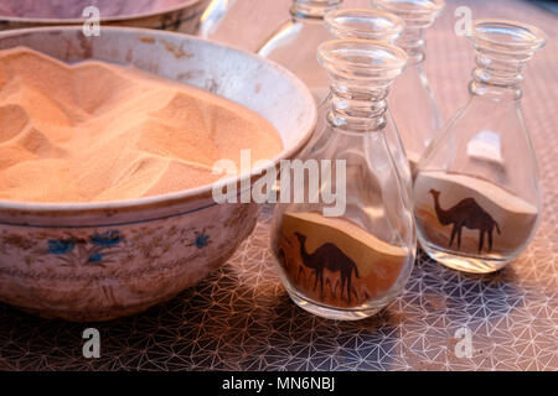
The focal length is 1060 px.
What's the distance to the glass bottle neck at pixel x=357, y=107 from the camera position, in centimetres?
about 44.3 centimetres

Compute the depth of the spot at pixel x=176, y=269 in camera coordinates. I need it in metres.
about 0.421 metres

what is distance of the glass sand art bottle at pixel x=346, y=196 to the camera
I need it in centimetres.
about 45.1 centimetres

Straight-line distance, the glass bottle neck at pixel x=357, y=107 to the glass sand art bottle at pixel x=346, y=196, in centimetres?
about 3.8 centimetres

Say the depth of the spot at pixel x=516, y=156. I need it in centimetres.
about 49.9 centimetres

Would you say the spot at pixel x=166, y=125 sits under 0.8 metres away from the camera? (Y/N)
Y

